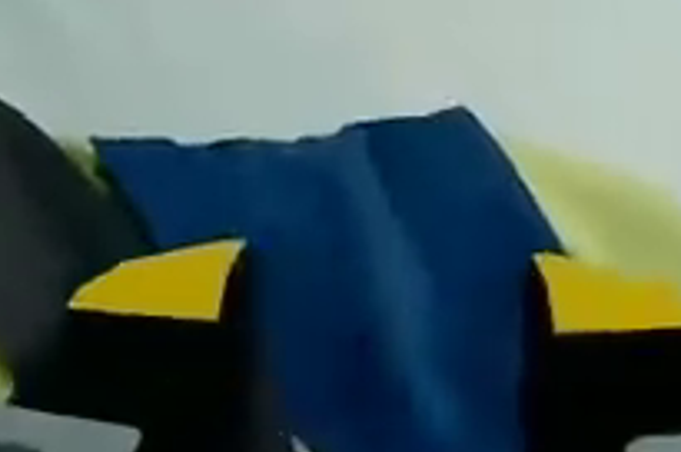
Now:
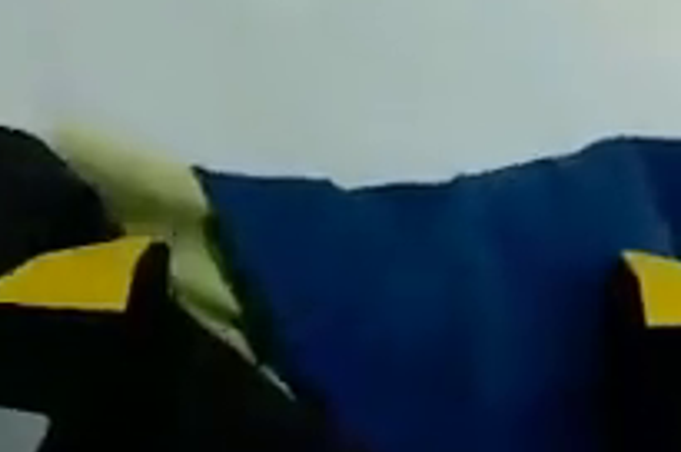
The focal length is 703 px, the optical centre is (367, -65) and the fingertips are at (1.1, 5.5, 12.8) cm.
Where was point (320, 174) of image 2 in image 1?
[167, 136]
